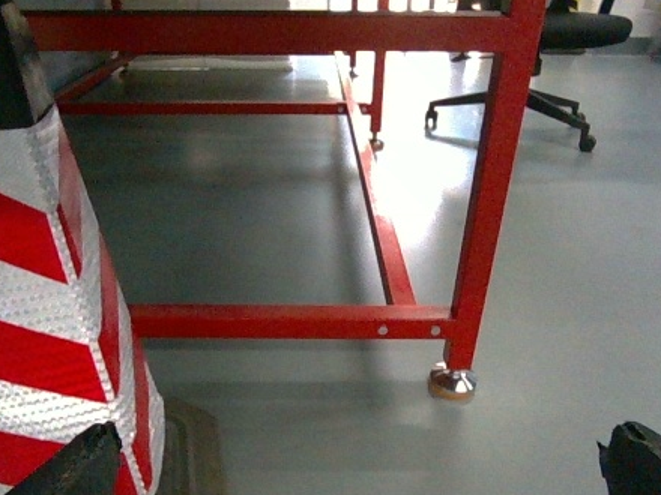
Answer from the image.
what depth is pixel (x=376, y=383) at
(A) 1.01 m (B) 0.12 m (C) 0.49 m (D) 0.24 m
(A) 1.01 m
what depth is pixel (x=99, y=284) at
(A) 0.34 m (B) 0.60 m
(B) 0.60 m
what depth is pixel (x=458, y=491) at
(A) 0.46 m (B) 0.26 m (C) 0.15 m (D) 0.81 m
(D) 0.81 m
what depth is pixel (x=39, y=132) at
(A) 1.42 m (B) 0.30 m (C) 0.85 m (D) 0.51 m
(D) 0.51 m
